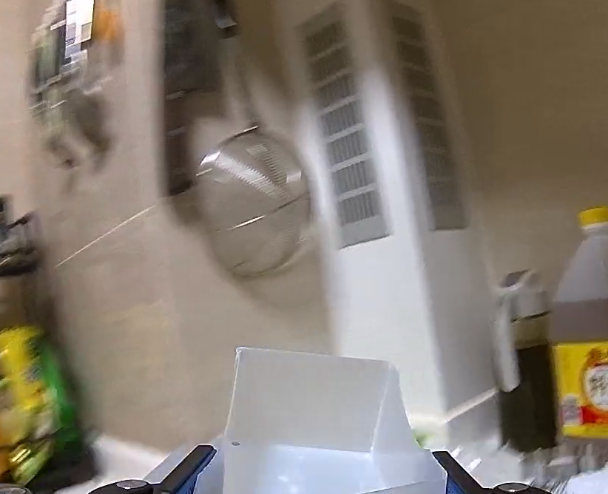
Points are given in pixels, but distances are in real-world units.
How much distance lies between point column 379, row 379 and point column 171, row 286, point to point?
About 418 millimeters.
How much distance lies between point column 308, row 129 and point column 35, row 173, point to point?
About 505 millimeters.
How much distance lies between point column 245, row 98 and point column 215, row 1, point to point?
About 137 millimeters.
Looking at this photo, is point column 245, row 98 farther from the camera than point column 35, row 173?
No.
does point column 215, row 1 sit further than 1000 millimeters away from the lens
No.
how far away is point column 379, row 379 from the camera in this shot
About 182 millimeters.
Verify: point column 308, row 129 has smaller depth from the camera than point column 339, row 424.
No.
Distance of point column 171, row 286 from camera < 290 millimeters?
No.
